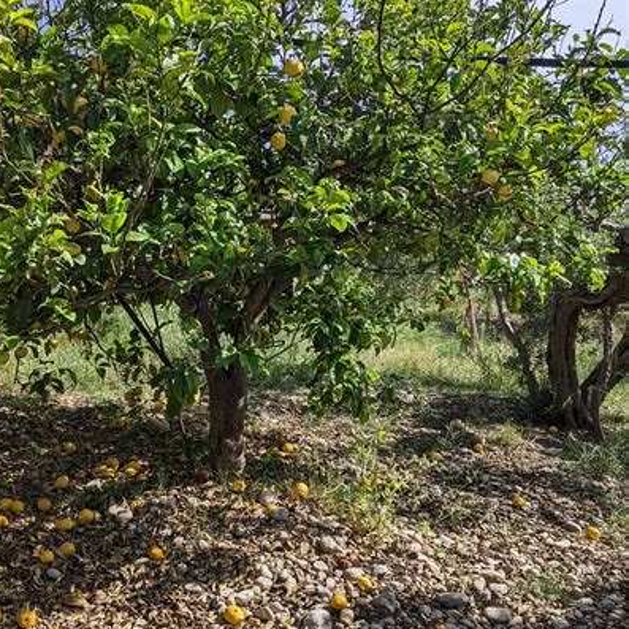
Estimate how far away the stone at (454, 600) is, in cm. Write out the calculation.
Edges: (435, 600), (469, 600)
Real span ≈ 13.4 cm
Span in the image = 469 - 435 = 34 px
Focal length ≈ 740 px
Depth = focal length × real span / span in the image = 740 × 13.4 / 34 = 291.6 cm
